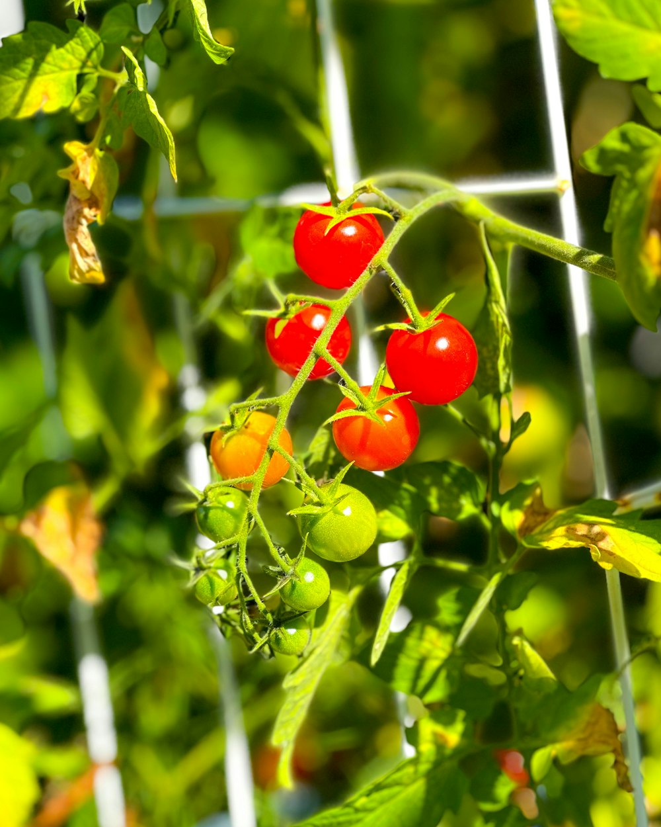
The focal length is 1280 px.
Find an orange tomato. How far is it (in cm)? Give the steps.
Pixel: (250, 450)
Edges: (211, 460), (291, 440)
Size in the image = sqrt((291 - 211)**2 + (460 - 440)**2) = 82 px
Physical size ~ 2.4 cm
Distance = focal length * physical size / size in the image = 1280 * 2.4 / 82 = 37.5 cm
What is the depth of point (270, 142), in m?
0.518
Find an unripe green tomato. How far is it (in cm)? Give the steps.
Pixel: (342, 526)
Edges: (311, 548), (373, 505)
Size in the image = sqrt((373 - 311)**2 + (548 - 505)**2) = 75 px
Physical size ~ 2.1 cm
Distance = focal length * physical size / size in the image = 1280 * 2.1 / 75 = 35.8 cm
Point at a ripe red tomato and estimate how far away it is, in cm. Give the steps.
Pixel: (433, 361)
Edges: (388, 372), (476, 350)
Size in the image = sqrt((476 - 388)**2 + (372 - 350)**2) = 91 px
Physical size ~ 2.6 cm
Distance = focal length * physical size / size in the image = 1280 * 2.6 / 91 = 36.6 cm
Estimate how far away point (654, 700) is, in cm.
49.6
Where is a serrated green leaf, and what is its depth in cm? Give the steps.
Pixel: (310, 677)
Edges: (278, 778), (356, 588)
Size in the image = sqrt((356 - 278)**2 + (778 - 588)**2) = 205 px
Physical size ~ 6.4 cm
Distance = focal length * physical size / size in the image = 1280 * 6.4 / 205 = 40.0 cm
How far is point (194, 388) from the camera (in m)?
0.490
